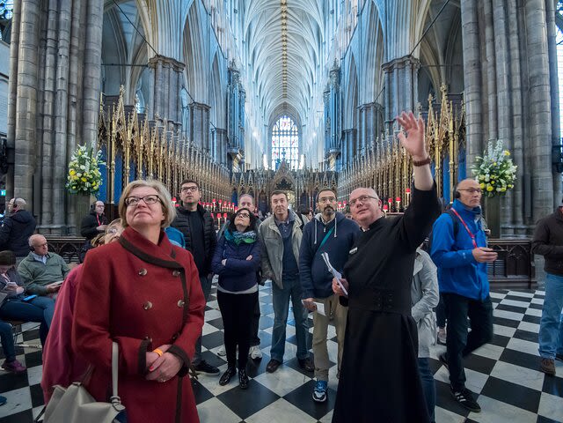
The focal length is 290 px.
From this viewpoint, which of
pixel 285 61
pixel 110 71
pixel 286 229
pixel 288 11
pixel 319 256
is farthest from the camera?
pixel 285 61

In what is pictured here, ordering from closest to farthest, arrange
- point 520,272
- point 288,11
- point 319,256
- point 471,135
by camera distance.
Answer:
point 319,256, point 520,272, point 471,135, point 288,11

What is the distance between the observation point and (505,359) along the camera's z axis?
2.92 meters

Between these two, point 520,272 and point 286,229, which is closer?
point 286,229

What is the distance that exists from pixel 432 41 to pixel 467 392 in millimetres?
20999

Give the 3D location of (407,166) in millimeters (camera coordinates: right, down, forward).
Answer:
(4098, -1443, 9482)

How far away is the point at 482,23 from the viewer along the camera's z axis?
6860mm

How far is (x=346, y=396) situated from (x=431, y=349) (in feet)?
7.09

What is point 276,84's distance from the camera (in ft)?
169

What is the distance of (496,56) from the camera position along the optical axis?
6501 mm

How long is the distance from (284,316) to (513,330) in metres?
3.00

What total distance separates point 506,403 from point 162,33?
15622mm

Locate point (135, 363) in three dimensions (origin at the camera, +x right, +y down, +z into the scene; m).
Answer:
(-0.53, 0.56, 1.07)

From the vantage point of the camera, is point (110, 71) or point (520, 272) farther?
point (110, 71)

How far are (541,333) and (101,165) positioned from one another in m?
9.12

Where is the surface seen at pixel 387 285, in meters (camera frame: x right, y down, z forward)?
(0.54, 0.37, 1.48)

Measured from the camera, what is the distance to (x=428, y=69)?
1920cm

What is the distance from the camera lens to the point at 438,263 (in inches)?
90.1

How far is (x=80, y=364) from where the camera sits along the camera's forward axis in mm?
1316

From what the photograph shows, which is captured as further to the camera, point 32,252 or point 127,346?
point 32,252

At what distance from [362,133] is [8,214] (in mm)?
16115

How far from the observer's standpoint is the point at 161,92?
12665 mm

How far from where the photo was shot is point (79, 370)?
4.36 ft
